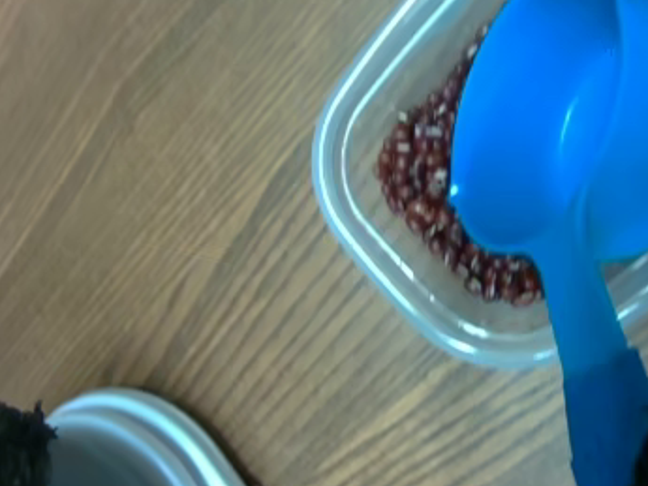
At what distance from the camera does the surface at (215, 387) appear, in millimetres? 325 millimetres.
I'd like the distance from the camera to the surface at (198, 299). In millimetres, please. 324 millimetres.
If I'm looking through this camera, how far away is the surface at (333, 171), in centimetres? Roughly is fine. 21 centimetres.
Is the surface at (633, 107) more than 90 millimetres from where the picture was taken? Yes.
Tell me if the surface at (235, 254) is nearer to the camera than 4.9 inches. No.
